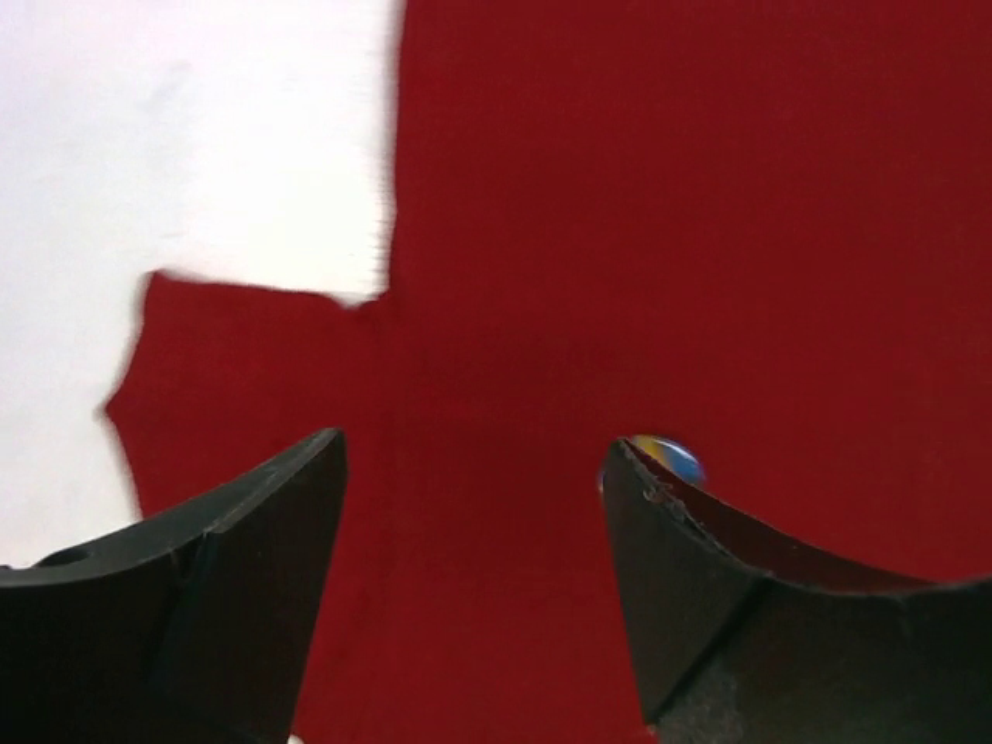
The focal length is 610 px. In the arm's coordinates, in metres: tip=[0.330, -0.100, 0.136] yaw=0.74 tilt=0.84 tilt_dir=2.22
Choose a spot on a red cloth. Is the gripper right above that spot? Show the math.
Red cloth: pixel (698, 223)
Where the gripper would land: (458, 403)
Error right in the picture ≈ 0.105 m
Error up in the picture ≈ 0.079 m
Picture right, in the arm's axes = (cos(yaw), sin(yaw)) = (cos(0.74), sin(0.74)) = (0.738, 0.674)
Picture up, in the arm's axes = (-sin(yaw), cos(yaw)) = (-0.674, 0.738)
Move = error right * picture right + error up * picture up = 0.105 * (0.738, 0.674) + 0.079 * (-0.674, 0.738) = (0.024, 0.129) m
Target = tip + move = (0.330, -0.100) + (0.024, 0.129) = (0.354, 0.029) m
Distance to move = sqrt(0.024^2 + 0.129^2) = 0.131 m
Lined up (within 0.02 m)? 0.131 >= 0.02, so no
